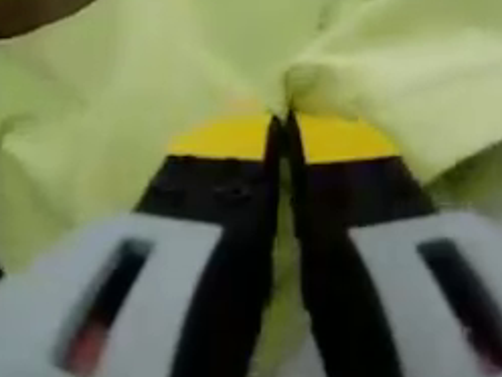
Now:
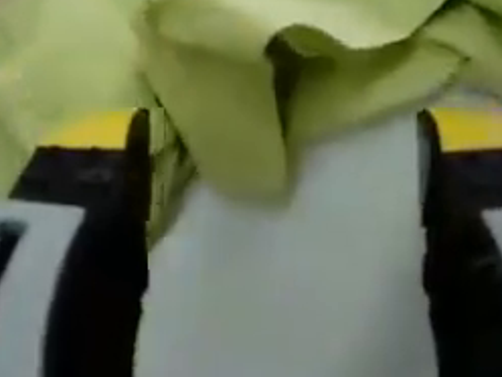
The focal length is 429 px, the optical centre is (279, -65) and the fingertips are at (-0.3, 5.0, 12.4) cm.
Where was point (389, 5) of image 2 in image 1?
out of view
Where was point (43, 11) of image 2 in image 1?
[103, 46]
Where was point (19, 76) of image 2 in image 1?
[75, 141]
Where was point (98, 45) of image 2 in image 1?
[184, 95]
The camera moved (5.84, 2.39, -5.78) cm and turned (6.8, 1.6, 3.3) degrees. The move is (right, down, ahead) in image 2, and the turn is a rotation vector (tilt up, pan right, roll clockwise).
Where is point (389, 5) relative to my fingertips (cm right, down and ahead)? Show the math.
Match in image 1: out of view, so can't triangulate
Depth by eye: about 19.5 cm
Right of the camera: about 5.2 cm
Down from the camera: about 3.3 cm
Offset = (right, down, depth) - fingertips = (5.2, 3.3, 19.5) - (-0.3, 5.0, 12.4) = (5.5, -1.7, 7.1) cm
Between the fingers? no
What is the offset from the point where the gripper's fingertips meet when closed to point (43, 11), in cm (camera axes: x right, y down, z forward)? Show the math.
Match in image 1: (103, 46)
Lens distortion: noticeable, but triangulation still works here
Corrected for the turn = (103, 46) rotated by (-6.8, -1.6, -3.3) degrees = (90, 115)
Parallax in y = 115 - 11 = 104 px
Pixels from centre = 115 - (-65) = 180 px
Depth = (focal length * move down - pixels from centre * move ahead) / parallax = (429 * 2.39 - 180 * (-5.78)) / 104 = (1025.31 - (-1040.4)) / 104 = 2065.71 / 104 = 19.9 cm
Right of the camera: about -12.5 cm
Down from the camera: about 4.0 cm
Offset = (right, down, depth) - fingertips = (-12.5, 4.0, 19.9) - (-0.3, 5.0, 12.4) = (-12.2, -1.0, 7.5) cm
Between the fingers? no
